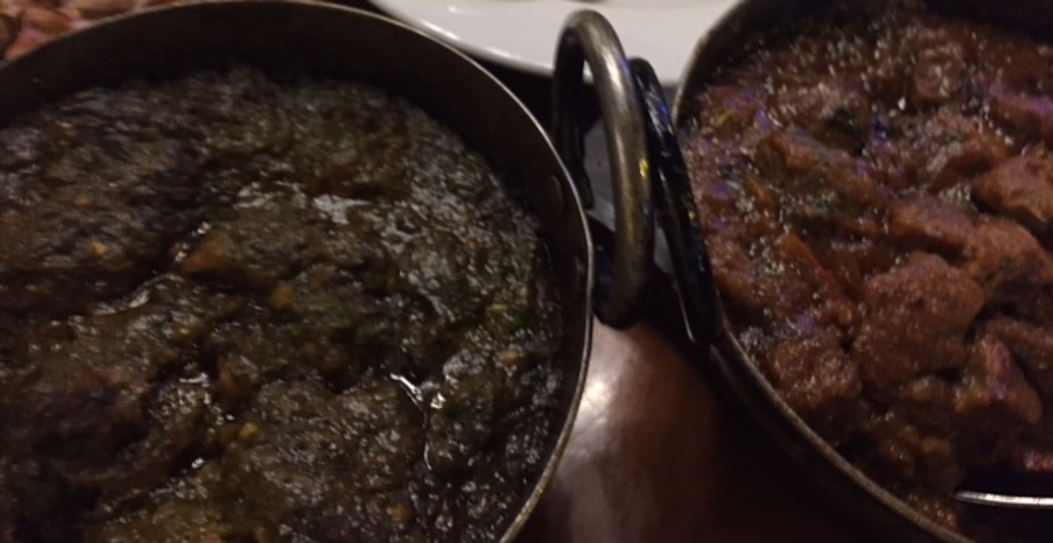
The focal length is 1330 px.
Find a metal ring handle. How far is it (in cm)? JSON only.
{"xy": [619, 145], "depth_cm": 24.0}
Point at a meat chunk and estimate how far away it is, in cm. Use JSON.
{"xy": [915, 323], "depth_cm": 27.6}
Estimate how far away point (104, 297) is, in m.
0.268
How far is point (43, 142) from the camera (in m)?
0.281
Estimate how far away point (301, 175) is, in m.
0.291
